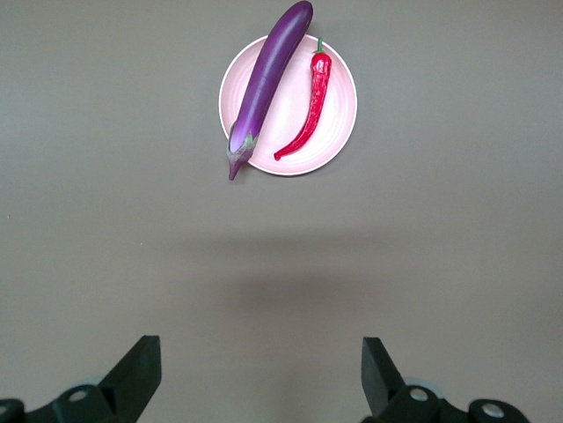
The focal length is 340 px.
Compute the depth of the red chili pepper at (x=311, y=110) in camera coordinates. I need it in mm. A rough figure will do. Answer in a sentence. Answer: From the viewpoint of this photo, the red chili pepper at (x=311, y=110) is 486 millimetres away.
What distance is the pale pink plate at (x=342, y=100) from the camera at (mm)? A rough figure will do. Answer in a sentence. Answer: The scene depth at the pale pink plate at (x=342, y=100) is 488 millimetres.
What's the depth to the purple eggplant at (x=263, y=83) (mm)? A rough figure will do. Answer in a sentence. Answer: In this image, the depth of the purple eggplant at (x=263, y=83) is roughly 447 millimetres.
I'd like the distance from the camera to the surface at (x=154, y=111). I need it in mm. A rough figure will do. Answer in a sentence. Answer: Measured from the camera, the surface at (x=154, y=111) is 513 millimetres away.
